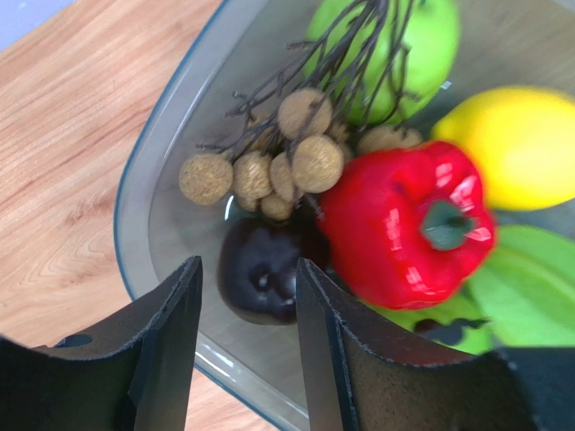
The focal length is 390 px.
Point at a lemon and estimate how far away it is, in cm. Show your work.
Pixel: (529, 144)
Opposite edges: (484, 91), (574, 197)
Span in pixels = √((574 − 484)² + (197 − 91)²) = 139 px
Actual span ≈ 7.3 cm
Distance = focal length × actual span / span in pixels = 390 × 7.3 / 139 = 20.5 cm
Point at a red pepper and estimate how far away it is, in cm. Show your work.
Pixel: (403, 234)
Opposite edges: (385, 150), (431, 306)
Span in pixels = √((431 − 385)² + (306 − 150)²) = 163 px
Actual span ≈ 6.8 cm
Distance = focal length × actual span / span in pixels = 390 × 6.8 / 163 = 16.3 cm
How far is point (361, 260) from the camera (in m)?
0.167
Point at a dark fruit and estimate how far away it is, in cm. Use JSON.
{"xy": [264, 270], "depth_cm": 19.3}
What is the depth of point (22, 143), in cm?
27.5
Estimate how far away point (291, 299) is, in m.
0.190
